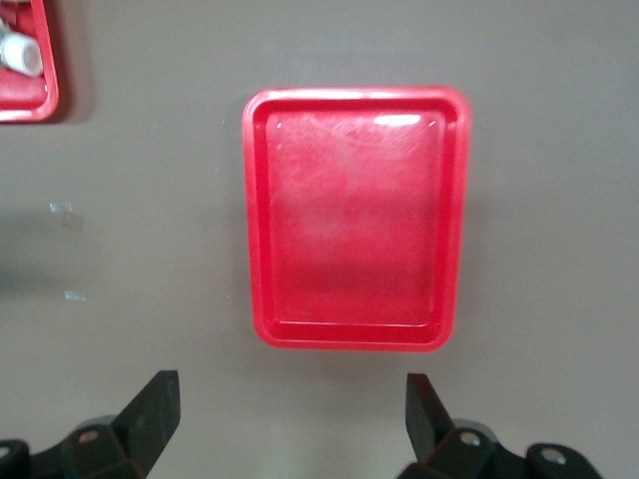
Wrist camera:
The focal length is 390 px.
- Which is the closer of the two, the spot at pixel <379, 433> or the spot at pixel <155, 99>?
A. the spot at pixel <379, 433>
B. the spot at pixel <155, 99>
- B. the spot at pixel <155, 99>
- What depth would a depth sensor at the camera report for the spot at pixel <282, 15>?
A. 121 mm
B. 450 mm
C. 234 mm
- B. 450 mm
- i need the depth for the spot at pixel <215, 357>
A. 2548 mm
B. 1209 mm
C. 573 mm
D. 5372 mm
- C. 573 mm
